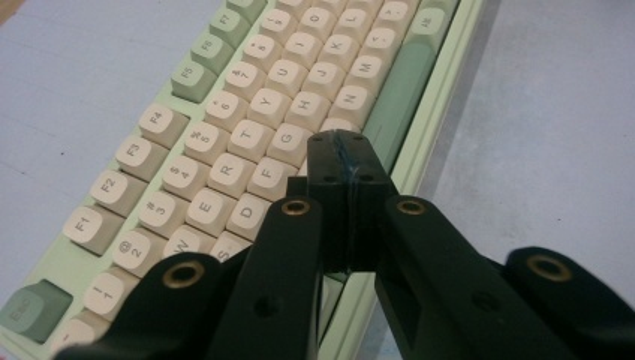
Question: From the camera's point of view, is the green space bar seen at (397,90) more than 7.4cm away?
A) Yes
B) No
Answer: A

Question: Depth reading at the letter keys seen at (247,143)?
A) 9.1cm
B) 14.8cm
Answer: B

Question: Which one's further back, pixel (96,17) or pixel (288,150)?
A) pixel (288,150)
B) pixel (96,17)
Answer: B

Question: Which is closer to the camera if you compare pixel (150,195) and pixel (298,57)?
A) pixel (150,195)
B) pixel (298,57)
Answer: A

